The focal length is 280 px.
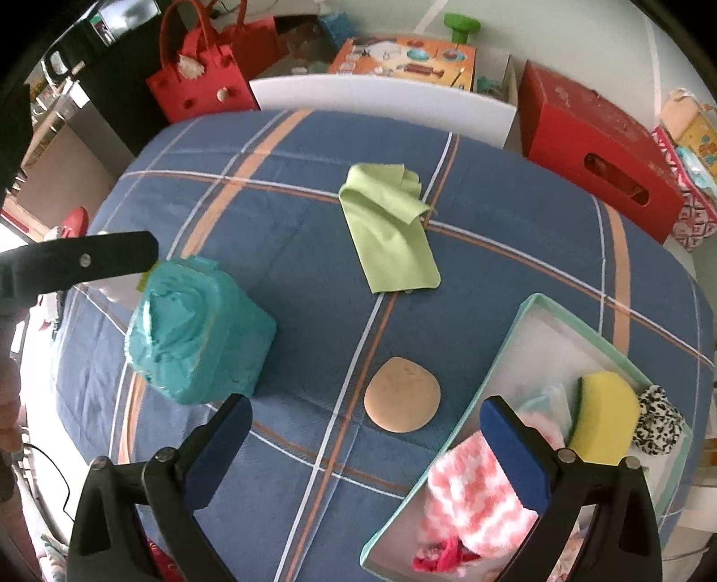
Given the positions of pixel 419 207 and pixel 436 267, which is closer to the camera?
pixel 419 207

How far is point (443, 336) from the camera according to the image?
197 mm

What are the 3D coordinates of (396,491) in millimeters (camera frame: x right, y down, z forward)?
(24, 126, 168)

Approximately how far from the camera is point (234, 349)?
0.151 metres

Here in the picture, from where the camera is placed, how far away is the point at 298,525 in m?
0.164

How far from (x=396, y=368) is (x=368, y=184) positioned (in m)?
0.138

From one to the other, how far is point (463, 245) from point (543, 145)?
0.866 ft

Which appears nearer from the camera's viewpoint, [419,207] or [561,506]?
[561,506]

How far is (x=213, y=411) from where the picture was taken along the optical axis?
0.645ft

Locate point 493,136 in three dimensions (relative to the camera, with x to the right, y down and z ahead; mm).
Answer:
(173, -238, 279)

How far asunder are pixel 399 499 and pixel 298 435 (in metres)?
0.089

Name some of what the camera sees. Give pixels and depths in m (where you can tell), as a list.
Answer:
- leopard scrunchie (659, 421)
- teal plastic case (197, 331): 0.128 m
- tan makeup sponge (402, 395): 0.176 m
- yellow sponge (605, 412)
- mint tray (502, 354)
- light green cloth (388, 228): 0.213 m

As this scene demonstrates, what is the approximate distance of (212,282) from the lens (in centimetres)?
13.5

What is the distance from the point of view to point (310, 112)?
0.298 meters

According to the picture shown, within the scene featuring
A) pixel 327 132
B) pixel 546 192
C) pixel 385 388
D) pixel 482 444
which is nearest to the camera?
pixel 482 444

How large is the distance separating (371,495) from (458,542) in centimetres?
7.3

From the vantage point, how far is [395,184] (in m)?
0.215

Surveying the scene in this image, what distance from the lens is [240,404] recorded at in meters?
0.095
